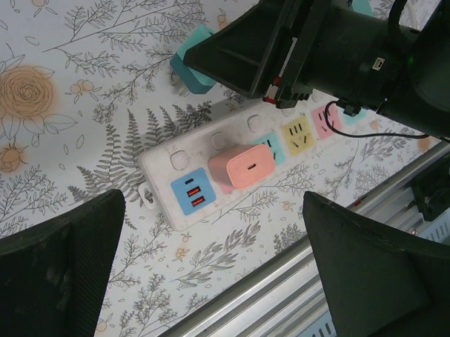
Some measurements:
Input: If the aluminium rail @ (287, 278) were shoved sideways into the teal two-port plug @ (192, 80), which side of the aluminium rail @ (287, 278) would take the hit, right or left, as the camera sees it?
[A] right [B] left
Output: [B] left
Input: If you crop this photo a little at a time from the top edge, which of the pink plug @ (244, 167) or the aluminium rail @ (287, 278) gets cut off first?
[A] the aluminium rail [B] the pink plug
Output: [B] the pink plug
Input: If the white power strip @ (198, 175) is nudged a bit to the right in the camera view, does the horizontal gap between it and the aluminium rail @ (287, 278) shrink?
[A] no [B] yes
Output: [B] yes
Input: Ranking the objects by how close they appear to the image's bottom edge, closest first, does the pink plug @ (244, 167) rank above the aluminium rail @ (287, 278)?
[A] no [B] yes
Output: [A] no
